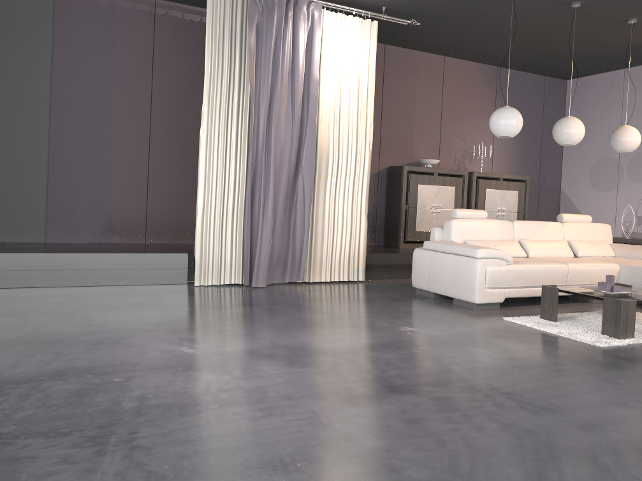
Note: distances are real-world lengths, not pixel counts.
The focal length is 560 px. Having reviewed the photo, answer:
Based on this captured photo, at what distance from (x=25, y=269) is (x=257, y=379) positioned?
122 inches

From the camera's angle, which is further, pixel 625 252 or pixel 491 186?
pixel 491 186

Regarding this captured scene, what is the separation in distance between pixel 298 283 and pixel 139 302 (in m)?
1.83

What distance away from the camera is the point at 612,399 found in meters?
2.72

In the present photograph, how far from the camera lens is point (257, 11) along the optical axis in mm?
5292

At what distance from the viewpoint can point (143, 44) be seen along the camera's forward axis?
6.06 metres

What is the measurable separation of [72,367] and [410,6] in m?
4.95

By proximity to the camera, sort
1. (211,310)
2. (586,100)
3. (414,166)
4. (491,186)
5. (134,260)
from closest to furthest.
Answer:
(211,310) < (134,260) < (414,166) < (491,186) < (586,100)

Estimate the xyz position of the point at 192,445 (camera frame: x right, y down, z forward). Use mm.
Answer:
(-449, 712, 2004)

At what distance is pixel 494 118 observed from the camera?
5.27 metres

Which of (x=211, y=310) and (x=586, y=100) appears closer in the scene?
(x=211, y=310)

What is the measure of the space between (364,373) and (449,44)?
5.65 metres

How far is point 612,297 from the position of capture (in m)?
4.11

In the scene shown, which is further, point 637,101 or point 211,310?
point 637,101

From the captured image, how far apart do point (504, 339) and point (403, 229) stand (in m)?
3.59

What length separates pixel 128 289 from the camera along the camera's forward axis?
504cm

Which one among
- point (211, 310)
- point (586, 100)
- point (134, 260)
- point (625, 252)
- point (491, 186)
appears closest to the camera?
point (211, 310)

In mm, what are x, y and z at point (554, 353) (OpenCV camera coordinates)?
(1445, 695, 3530)

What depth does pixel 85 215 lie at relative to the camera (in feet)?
19.6

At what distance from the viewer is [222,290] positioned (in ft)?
17.2

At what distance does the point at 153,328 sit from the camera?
12.0ft

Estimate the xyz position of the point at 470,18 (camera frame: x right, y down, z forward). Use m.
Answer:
(1.68, -2.50, 6.23)

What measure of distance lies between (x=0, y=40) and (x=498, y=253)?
17.0 feet
